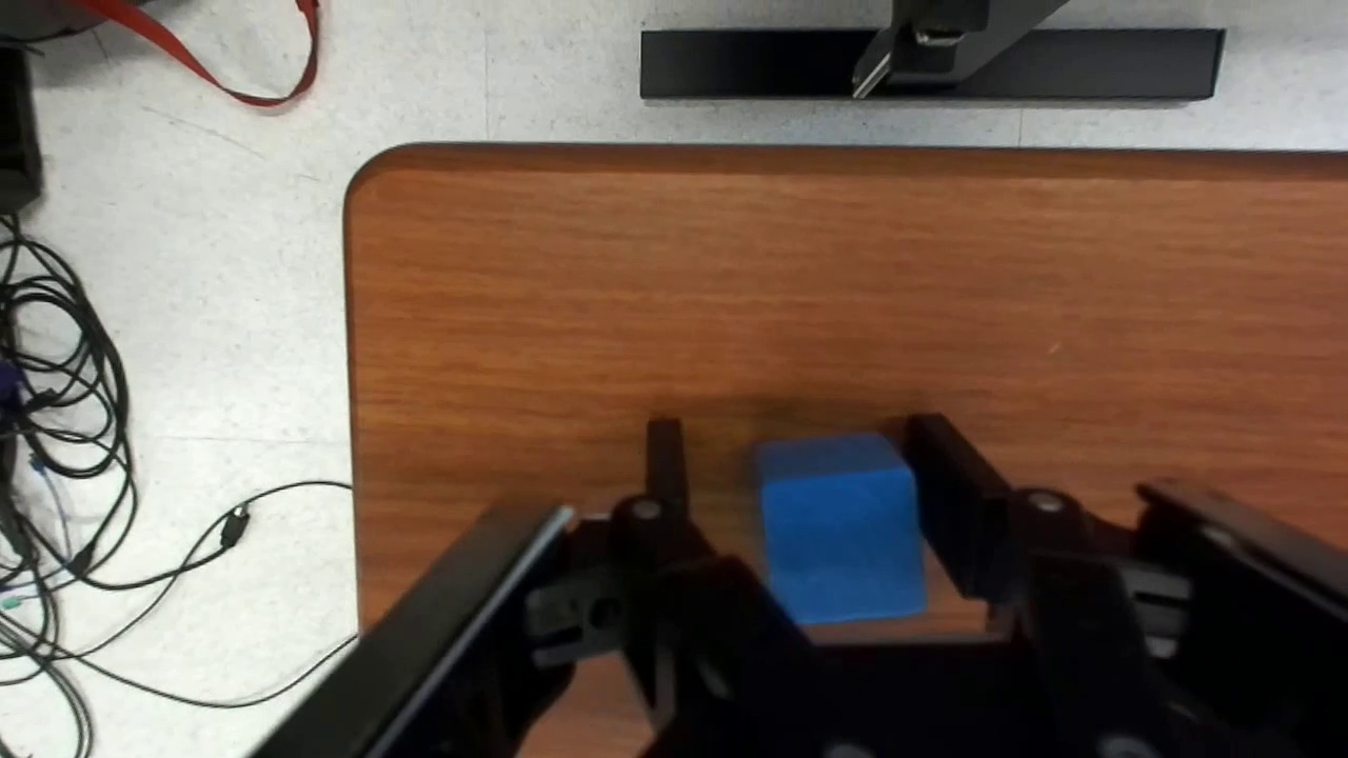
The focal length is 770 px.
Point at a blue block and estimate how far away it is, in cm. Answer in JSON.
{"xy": [835, 482], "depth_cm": 15.3}
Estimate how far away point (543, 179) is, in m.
0.176
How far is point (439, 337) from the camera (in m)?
0.183
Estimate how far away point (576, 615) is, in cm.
11.6
